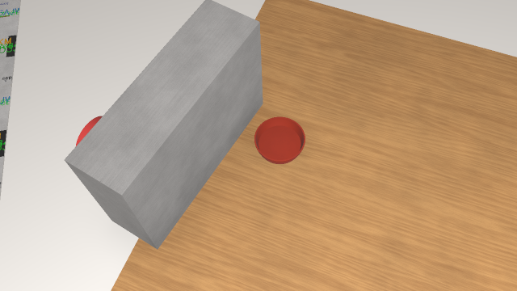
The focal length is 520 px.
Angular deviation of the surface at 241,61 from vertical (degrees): 0 degrees
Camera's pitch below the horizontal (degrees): 61 degrees
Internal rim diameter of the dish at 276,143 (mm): 54 mm
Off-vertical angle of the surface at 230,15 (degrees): 90 degrees
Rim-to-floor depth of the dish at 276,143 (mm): 12 mm
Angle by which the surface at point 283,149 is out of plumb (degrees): 90 degrees
